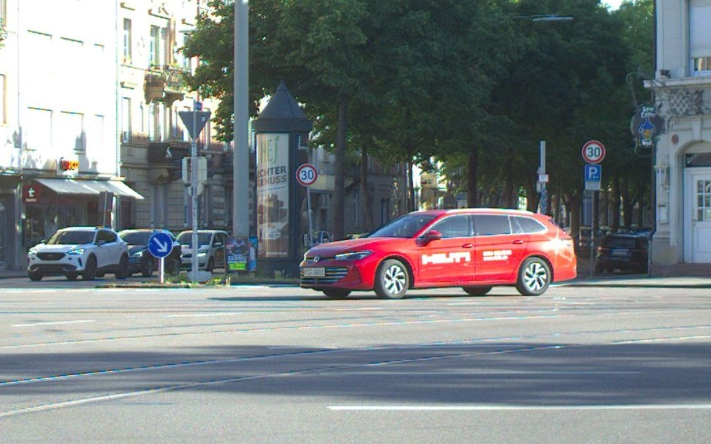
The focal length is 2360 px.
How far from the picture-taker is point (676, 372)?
68.1ft

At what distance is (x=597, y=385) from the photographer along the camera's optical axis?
19.3 m

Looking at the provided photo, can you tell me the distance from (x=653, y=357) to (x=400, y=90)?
168 ft

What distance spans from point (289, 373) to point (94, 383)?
2.02 metres

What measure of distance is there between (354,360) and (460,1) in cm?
4800

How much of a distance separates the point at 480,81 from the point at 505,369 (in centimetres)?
4921

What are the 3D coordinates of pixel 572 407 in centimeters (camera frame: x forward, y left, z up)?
(1740, -159, -135)

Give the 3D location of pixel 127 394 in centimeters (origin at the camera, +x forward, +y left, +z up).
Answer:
(1778, 172, -130)

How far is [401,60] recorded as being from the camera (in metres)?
69.4

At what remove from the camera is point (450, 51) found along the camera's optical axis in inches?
2718

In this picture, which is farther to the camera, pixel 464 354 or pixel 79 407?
pixel 464 354

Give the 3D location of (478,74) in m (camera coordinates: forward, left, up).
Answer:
(69.46, -3.61, 4.31)

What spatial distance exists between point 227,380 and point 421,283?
1885cm

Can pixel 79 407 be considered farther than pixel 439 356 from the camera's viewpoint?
No

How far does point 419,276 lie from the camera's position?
38.1 m

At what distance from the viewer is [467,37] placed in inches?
2737

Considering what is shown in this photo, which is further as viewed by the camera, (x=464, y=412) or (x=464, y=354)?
(x=464, y=354)

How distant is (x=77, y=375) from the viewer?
19.8m

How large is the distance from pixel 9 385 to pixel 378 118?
55.8 meters

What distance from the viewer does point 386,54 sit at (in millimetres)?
73395

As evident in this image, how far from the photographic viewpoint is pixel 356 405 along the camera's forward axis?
17.2 meters
